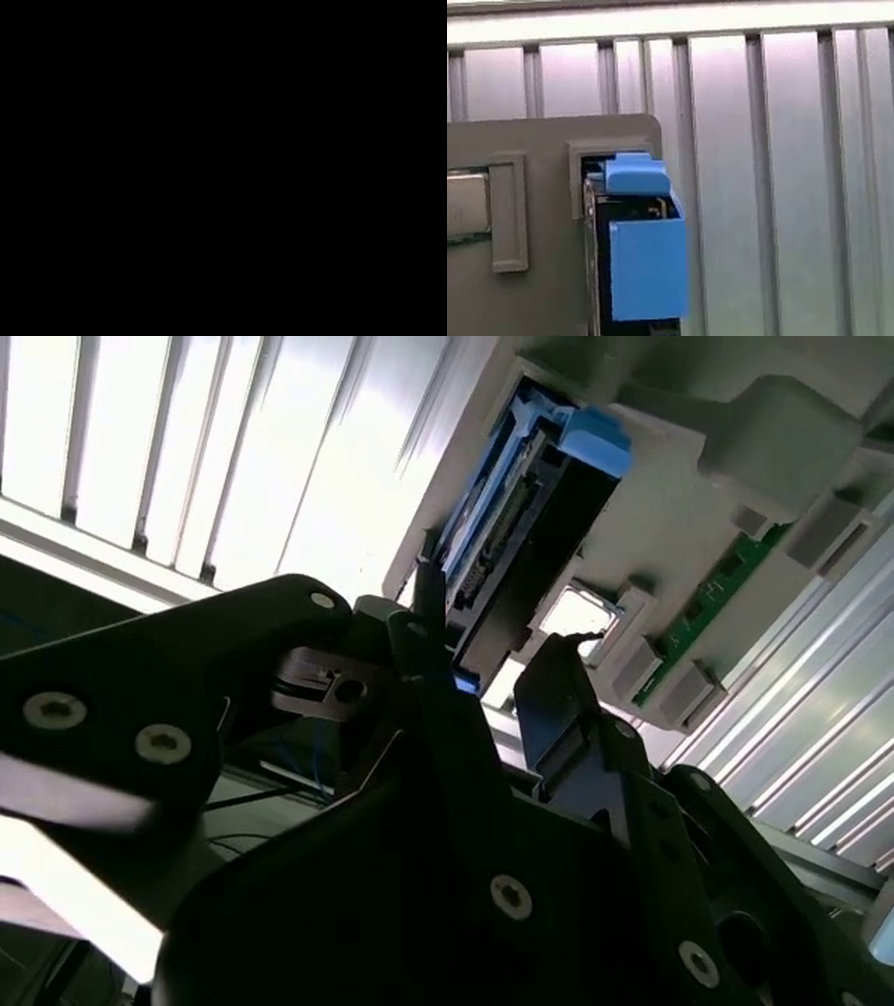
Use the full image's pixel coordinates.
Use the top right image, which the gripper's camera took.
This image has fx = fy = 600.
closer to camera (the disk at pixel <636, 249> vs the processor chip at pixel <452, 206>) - The disk
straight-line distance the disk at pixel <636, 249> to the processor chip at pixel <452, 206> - 16.2 centimeters
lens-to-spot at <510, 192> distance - 29.3 centimeters
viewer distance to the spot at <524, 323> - 30.6 centimeters
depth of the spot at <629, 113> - 30.8 centimeters
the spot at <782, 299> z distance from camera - 33.1 centimeters
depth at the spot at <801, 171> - 32.8 centimeters
